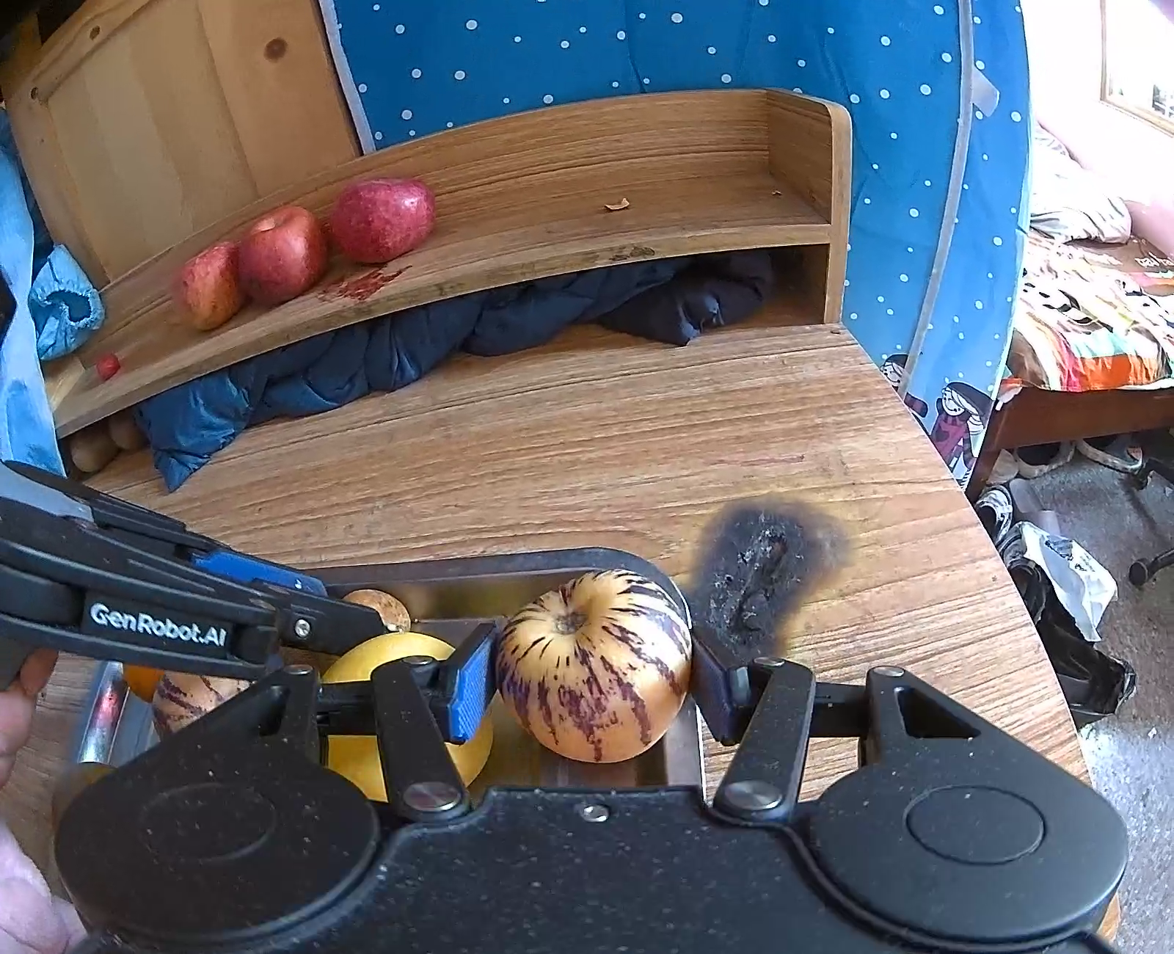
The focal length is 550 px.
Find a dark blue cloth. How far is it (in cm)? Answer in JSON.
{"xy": [666, 299], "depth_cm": 31.0}
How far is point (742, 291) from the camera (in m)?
0.310
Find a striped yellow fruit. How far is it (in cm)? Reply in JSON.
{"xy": [593, 664], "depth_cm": 11.2}
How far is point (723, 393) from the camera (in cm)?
28.0
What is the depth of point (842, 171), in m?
0.238
